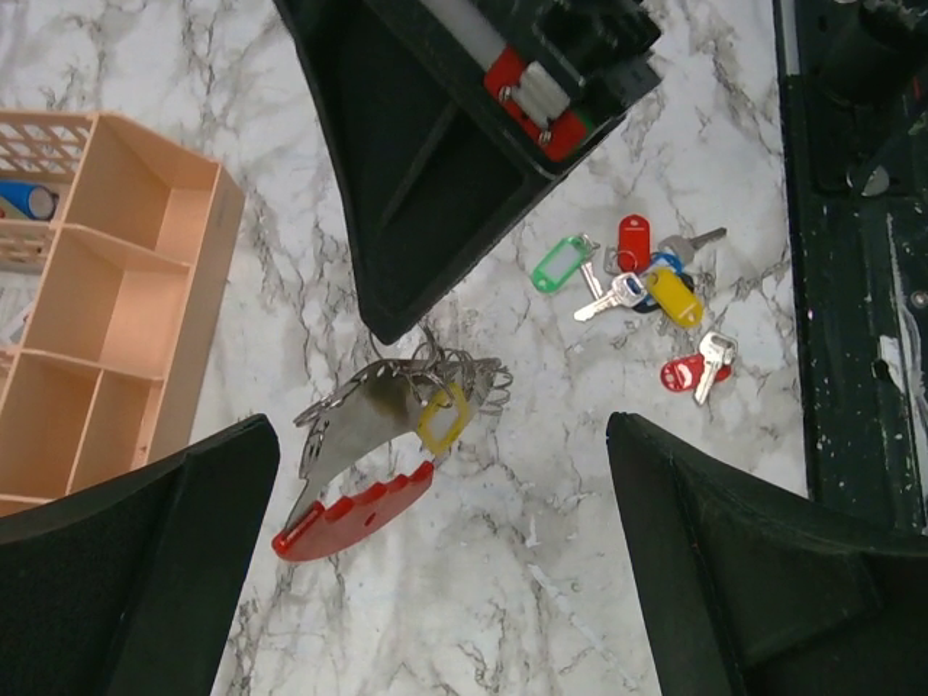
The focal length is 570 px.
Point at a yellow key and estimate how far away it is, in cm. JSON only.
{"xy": [669, 290], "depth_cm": 39.6}
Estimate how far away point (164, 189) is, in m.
0.438
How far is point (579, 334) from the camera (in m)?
0.401
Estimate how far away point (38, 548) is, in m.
0.066
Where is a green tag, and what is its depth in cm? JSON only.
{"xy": [572, 250], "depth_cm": 41.6}
